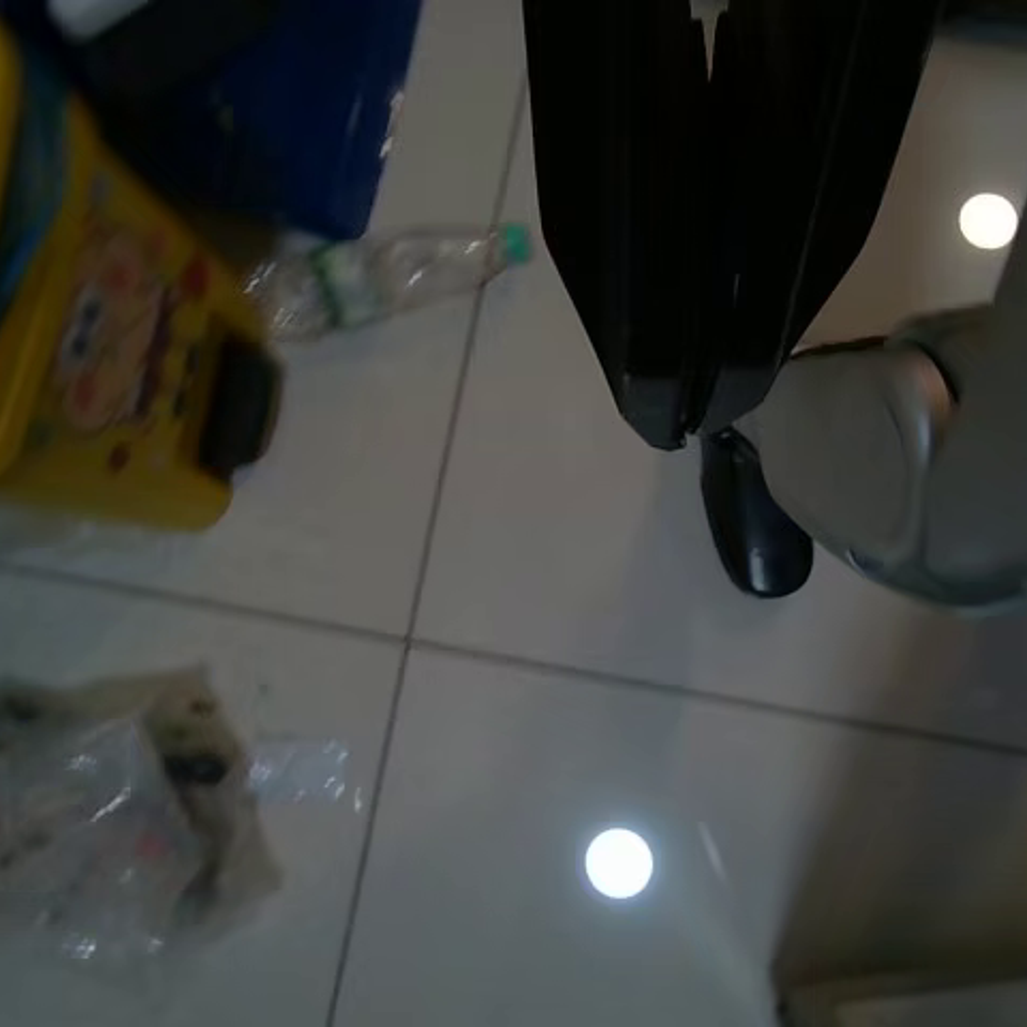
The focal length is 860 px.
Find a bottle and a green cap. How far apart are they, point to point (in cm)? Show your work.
Bottle: at (336, 287), depth: about 59.8 cm
Green cap: at (516, 244), depth: about 63.3 cm
Offset in the image plane: about 12.9 cm
Depth offset = 63.3 - 59.8 = 3.5 cm
Total distance = sqrt(offset in the image plane^2 + depth offset^2) = sqrt(12.9^2 + 3.5^2) = 13.4 cm
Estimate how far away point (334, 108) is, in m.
0.65
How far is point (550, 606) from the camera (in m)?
0.62
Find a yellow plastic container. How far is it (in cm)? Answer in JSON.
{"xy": [118, 396], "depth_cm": 47.2}
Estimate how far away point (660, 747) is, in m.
0.60
